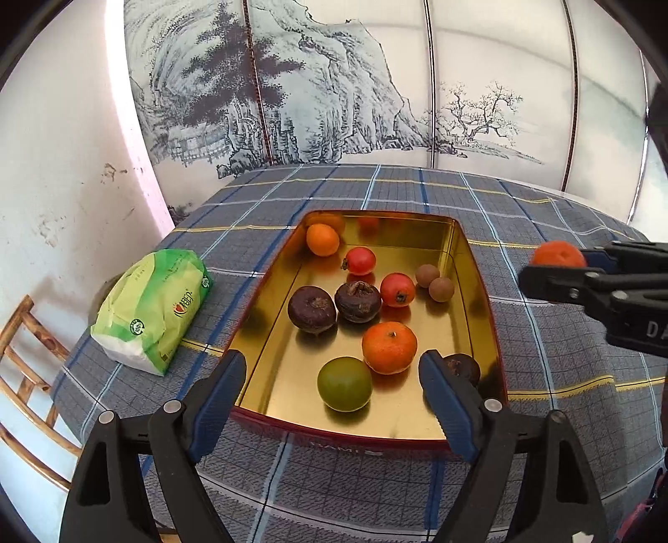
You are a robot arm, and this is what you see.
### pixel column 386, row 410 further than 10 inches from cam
No

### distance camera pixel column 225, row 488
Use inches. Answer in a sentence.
The z-distance from the camera to pixel column 225, row 488 is 4.8 inches.

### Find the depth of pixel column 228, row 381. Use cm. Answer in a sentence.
Seen from the camera, pixel column 228, row 381 lies at a depth of 8.7 centimeters.

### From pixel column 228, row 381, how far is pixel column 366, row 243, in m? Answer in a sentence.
The vector from pixel column 228, row 381 to pixel column 366, row 243 has a length of 0.255 meters.

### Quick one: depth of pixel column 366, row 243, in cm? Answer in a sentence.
Measured from the camera, pixel column 366, row 243 is 31.2 centimeters away.

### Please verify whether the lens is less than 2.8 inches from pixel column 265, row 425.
No

